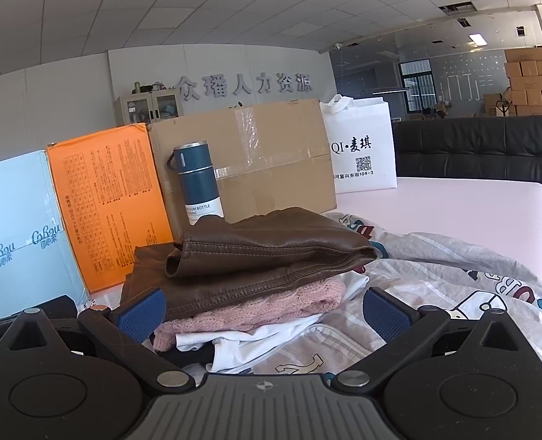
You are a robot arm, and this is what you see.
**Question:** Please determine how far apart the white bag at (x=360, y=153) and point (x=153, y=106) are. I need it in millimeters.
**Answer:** 3394 millimeters

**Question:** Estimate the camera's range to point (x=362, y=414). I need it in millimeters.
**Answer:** 48 millimeters

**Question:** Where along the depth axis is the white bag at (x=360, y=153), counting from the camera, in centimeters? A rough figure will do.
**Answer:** 83 centimeters

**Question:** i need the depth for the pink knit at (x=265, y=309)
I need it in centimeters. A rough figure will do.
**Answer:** 27 centimeters

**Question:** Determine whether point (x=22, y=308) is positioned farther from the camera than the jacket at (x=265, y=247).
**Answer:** Yes

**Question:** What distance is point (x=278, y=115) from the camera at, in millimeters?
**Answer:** 667 millimeters

